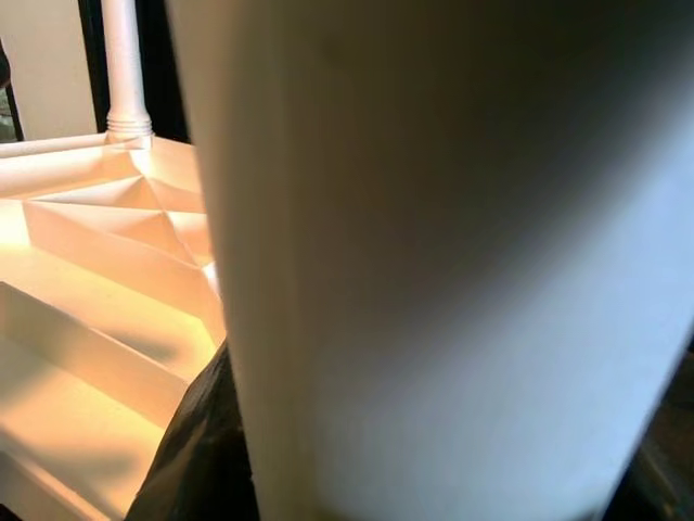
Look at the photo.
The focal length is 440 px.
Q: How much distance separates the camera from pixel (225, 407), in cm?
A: 6.5 centimeters
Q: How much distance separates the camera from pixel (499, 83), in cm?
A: 4.2 centimeters
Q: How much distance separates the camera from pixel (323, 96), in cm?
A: 4.4 centimeters
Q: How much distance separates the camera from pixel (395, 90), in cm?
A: 4.3 centimeters
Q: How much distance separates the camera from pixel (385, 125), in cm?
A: 4.4 centimeters
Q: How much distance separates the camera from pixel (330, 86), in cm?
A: 4.4 centimeters
